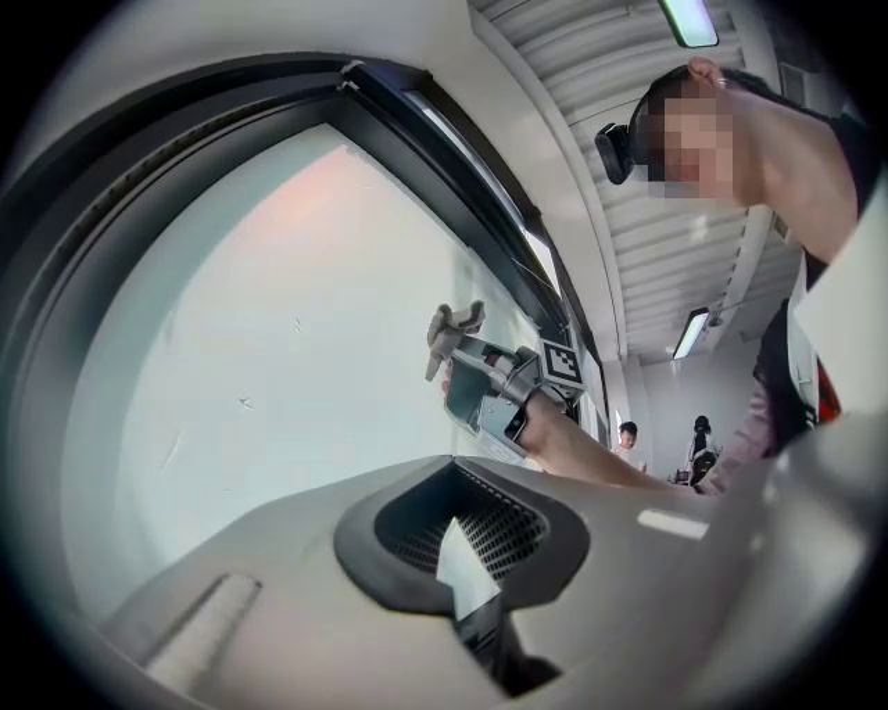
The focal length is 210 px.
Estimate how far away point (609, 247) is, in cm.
123.6
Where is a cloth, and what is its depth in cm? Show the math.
Pixel: (447, 332)
Edge pixels: (433, 319), (459, 344)
Apparent size = √((459 − 433)² + (344 − 319)²) = 36 px
Actual size ≈ 4.4 cm
Distance = focal length × actual size ÷ apparent size = 210 × 4.4 ÷ 36 = 25.7 cm
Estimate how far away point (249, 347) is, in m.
0.14
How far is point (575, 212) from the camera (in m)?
1.04
